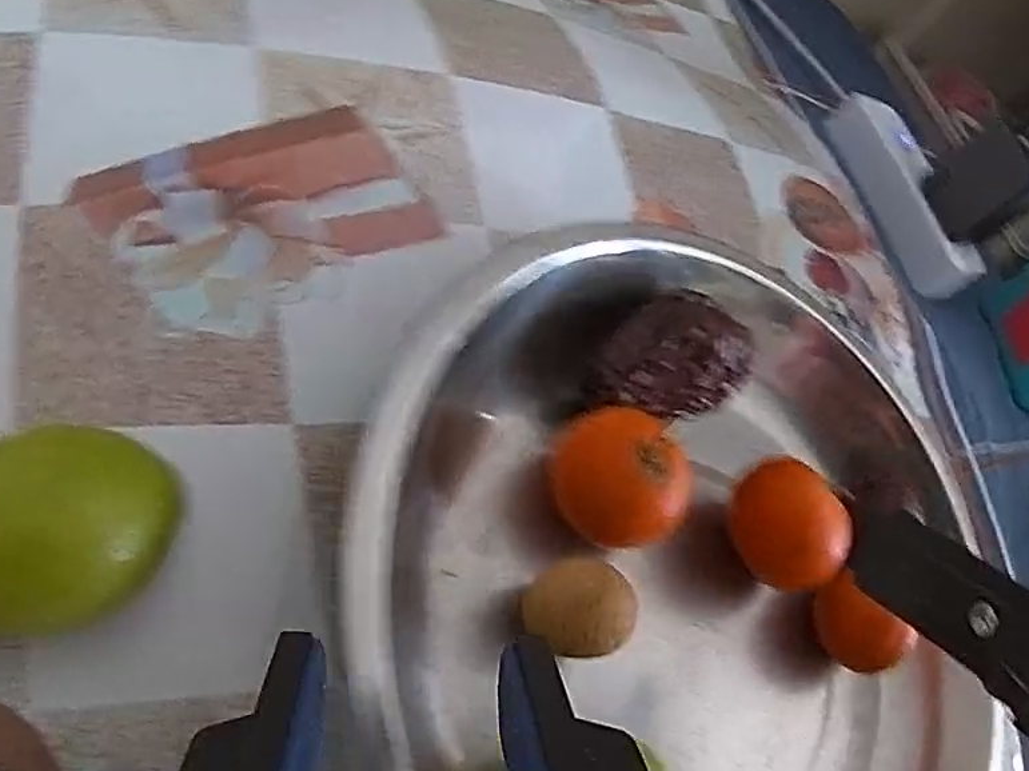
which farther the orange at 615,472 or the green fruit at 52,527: orange
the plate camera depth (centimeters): 22.1
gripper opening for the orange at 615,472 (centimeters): 3.5
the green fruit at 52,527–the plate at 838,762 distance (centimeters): 23.5
